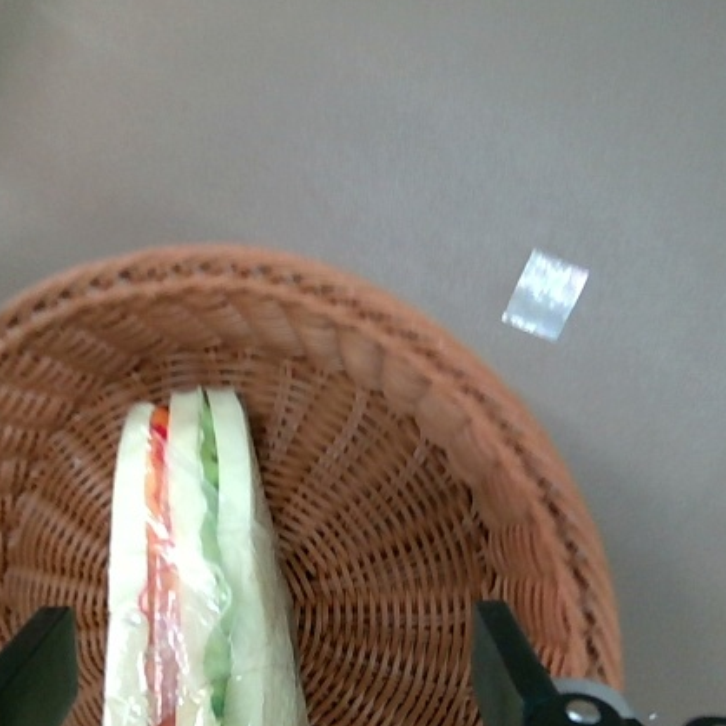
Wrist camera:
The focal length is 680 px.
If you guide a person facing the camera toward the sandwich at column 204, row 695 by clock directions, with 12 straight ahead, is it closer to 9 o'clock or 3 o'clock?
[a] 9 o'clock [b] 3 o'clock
b
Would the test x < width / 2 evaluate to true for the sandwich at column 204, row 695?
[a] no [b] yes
b
